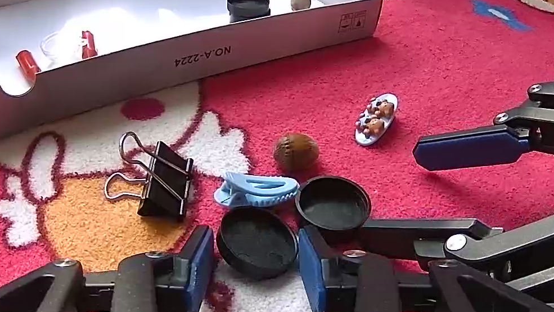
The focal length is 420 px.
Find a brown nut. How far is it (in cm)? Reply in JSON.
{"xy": [296, 151], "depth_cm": 20.2}
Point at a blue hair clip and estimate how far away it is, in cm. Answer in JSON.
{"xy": [256, 188], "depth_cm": 18.1}
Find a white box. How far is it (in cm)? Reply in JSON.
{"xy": [172, 61], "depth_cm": 24.1}
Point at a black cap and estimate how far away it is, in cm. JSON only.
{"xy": [257, 241], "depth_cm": 16.6}
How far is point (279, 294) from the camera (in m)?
0.154
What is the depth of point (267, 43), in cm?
27.2
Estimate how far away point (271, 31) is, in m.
0.268
